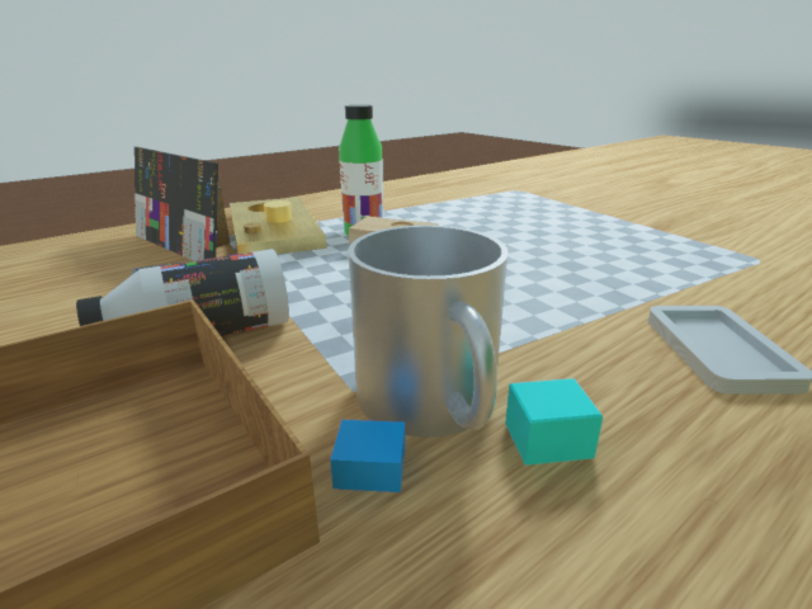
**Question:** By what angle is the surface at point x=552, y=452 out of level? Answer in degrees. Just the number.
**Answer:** 90

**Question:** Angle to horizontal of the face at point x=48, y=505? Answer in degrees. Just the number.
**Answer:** 0

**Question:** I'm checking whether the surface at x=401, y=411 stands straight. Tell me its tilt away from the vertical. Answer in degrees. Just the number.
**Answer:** 0

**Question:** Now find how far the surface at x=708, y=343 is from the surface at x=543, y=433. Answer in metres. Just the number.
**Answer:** 0.185

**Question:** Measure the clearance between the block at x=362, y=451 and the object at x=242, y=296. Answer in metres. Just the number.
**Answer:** 0.130

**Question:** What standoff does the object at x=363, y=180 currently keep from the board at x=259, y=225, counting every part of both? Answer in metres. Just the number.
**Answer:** 0.030

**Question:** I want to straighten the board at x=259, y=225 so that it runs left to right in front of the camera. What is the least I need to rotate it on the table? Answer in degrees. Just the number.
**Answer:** 70

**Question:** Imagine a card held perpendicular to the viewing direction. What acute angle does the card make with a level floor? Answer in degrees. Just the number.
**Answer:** 64

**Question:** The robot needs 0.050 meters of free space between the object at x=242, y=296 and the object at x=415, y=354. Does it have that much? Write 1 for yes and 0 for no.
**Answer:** 1

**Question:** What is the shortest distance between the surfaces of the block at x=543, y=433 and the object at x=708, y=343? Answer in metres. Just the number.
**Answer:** 0.100

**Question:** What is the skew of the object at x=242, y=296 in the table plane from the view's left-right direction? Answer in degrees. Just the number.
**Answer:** 26

